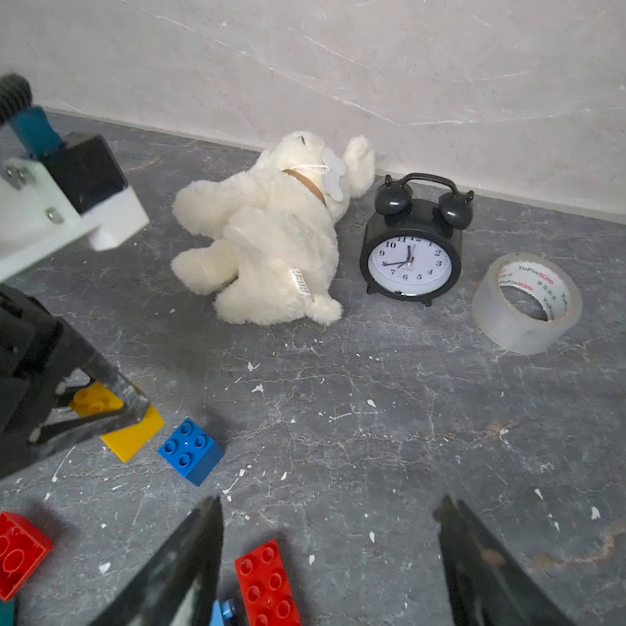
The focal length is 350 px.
How much more must the gripper move forward for its fingers to be level with the small blue studded plastic brick at 189,450 (millimetres)? Answer in JSON.

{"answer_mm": 136}

State the distance between the gripper fingertips and the yellow lego brick at 95,400. Measure in millimetres. Answer in JSON.

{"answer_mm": 166}

What left-right shift would put the TCP in line with the small blue studded plastic brick at 189,450 (millimetres)? Answer in JSON. Positive means left.

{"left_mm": 115}

